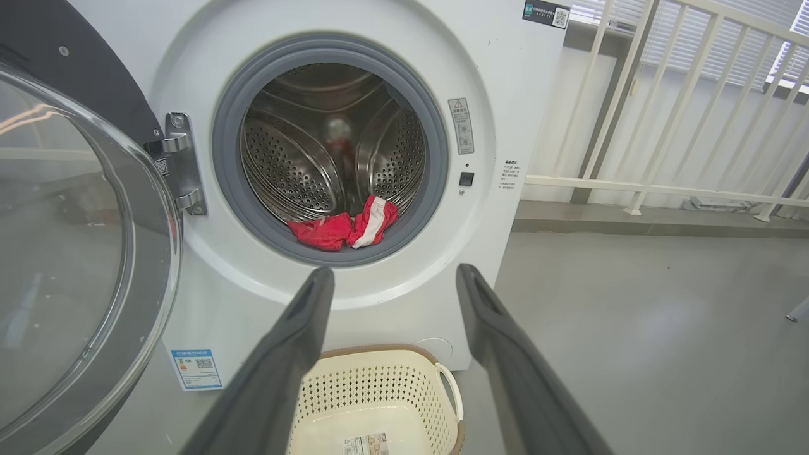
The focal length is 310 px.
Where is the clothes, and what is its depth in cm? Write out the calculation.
Pixel: (344, 227)
Edges: (297, 238), (352, 229)
Apparent size = √((352 − 297)² + (238 − 229)²) = 56 px
Physical size ≈ 9.2 cm
Distance from the camera = focal length × physical size / apparent size = 310 × 9.2 / 56 = 50.9 cm
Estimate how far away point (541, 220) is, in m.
1.492
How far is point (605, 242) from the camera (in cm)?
149.2
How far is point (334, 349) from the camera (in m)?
0.584
